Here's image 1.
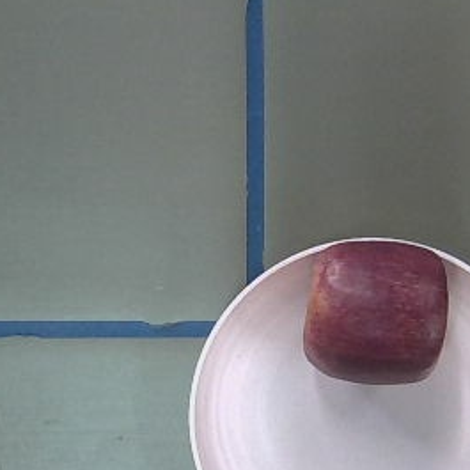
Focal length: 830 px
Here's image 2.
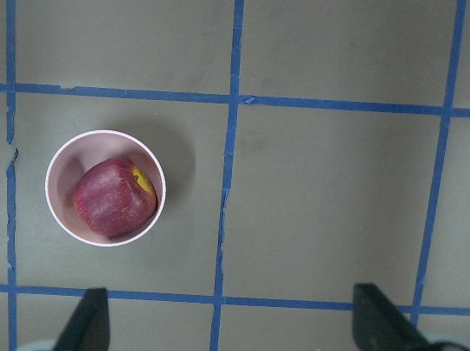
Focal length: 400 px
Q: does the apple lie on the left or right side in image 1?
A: Right.
